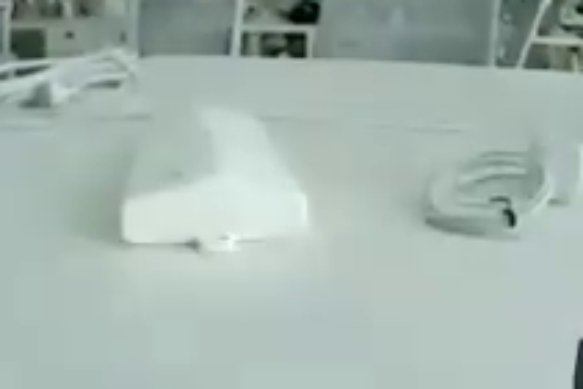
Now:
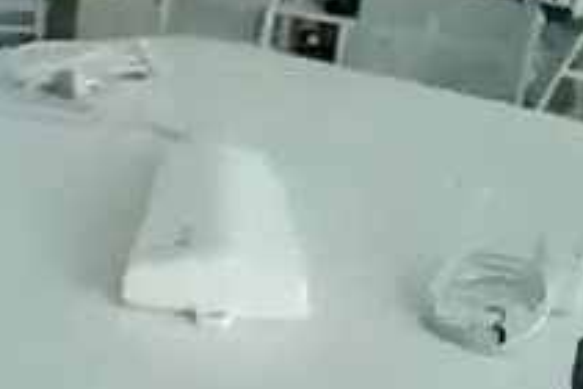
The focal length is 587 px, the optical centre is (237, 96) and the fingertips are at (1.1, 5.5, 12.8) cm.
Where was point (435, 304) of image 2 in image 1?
[437, 205]
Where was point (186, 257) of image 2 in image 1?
[183, 187]
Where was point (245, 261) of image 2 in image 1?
[243, 180]
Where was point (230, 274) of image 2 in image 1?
[230, 196]
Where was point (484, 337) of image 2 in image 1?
[493, 223]
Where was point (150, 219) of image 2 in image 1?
[141, 167]
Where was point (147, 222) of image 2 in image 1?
[138, 169]
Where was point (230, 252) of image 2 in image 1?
[227, 174]
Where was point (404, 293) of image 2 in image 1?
[404, 204]
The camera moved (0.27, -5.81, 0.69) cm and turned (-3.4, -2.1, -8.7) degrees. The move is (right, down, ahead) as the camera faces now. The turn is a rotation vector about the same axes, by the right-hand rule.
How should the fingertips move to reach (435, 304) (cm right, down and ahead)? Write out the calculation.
Match in image 1: (437, 205)
Lens distortion: too large to triangulate
Depth by eye ~ 30.6 cm
Right of the camera ~ 11.3 cm
Down from the camera ~ 11.9 cm
From the fingertips = (right, down, depth) - fingertips = (11.3, 11.9, 30.6) - (1.1, 5.5, 12.8) = (10.2, 6.4, 17.8) cm
Would closing now pinch that exact spot? no
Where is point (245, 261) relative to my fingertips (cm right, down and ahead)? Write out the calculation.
Match in image 1: (243, 180)
Lens distortion: small
Corrected for the turn = (243, 180) rotated by (3.4, 2.1, 8.7) degrees = (254, 146)
Disparity in y = 146 - 261 = -115 px
Pixels from centre = 146 - 96 = 50 px
Depth = (focal length * move down - pixels from centre * move ahead) / disparity = (587 * (-5.81) - 50 * 0.69) / (-115) = (-3410.47 - 34.5) / (-115) = -3444.97 / (-115) = 30.0 cm
Right of the camera ~ 0.4 cm
Down from the camera ~ 8.6 cm
From the fingertips = (right, down, depth) - fingertips = (0.4, 8.6, 30.0) - (1.1, 5.5, 12.8) = (-0.7, 3.1, 17.2) cm
Would closing now pinch that exact spot? no
